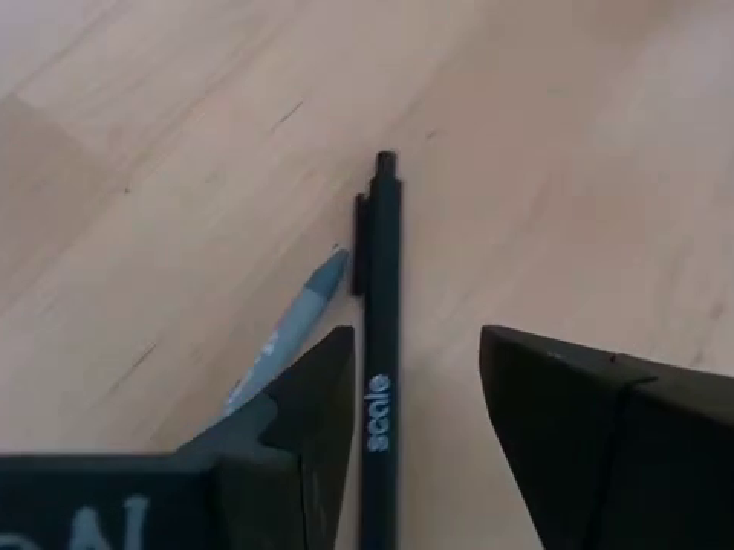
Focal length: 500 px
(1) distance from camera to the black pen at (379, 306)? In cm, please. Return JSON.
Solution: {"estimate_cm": 13.5}
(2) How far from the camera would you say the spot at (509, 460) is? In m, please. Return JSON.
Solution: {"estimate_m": 0.093}
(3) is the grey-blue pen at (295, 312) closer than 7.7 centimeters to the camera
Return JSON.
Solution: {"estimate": false}
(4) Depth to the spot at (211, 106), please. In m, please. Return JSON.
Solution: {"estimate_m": 0.153}
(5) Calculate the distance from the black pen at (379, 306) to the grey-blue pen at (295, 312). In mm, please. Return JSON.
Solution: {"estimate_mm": 23}
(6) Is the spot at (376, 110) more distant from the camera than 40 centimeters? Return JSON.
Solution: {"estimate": false}
